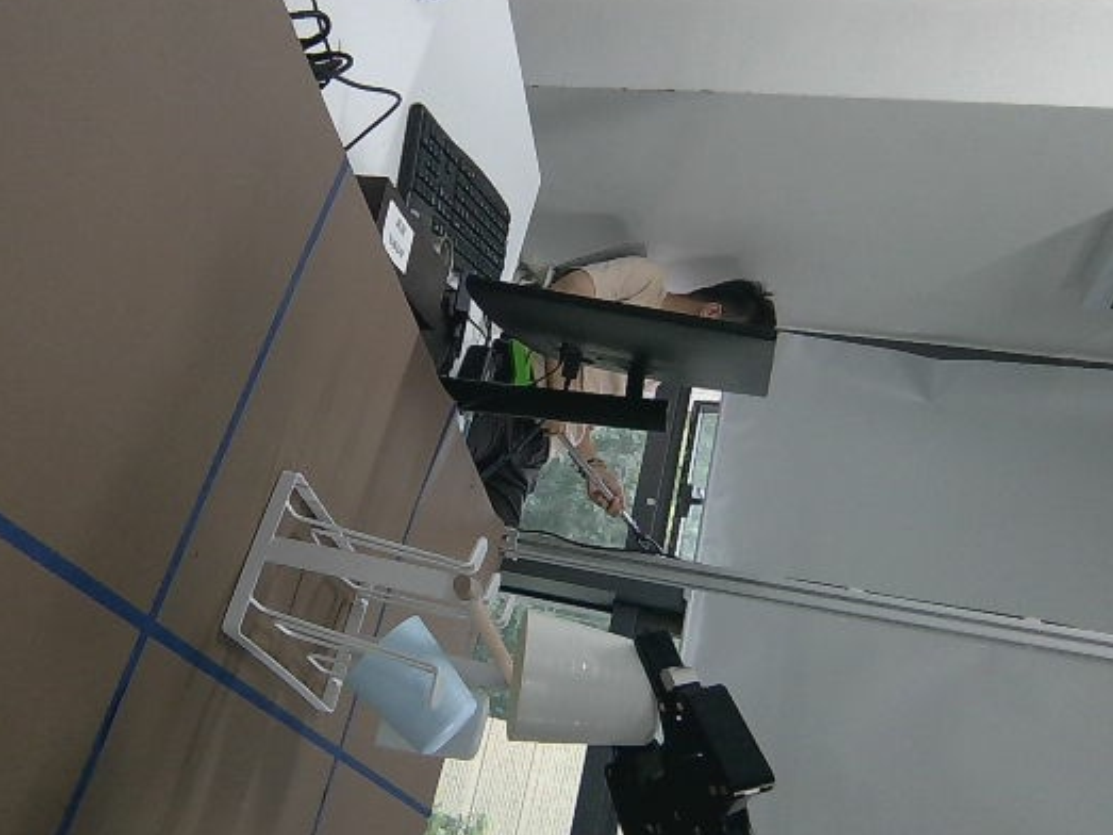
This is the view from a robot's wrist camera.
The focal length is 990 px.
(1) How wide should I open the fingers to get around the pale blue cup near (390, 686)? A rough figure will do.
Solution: 79 mm
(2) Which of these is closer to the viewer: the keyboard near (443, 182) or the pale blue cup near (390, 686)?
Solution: the pale blue cup
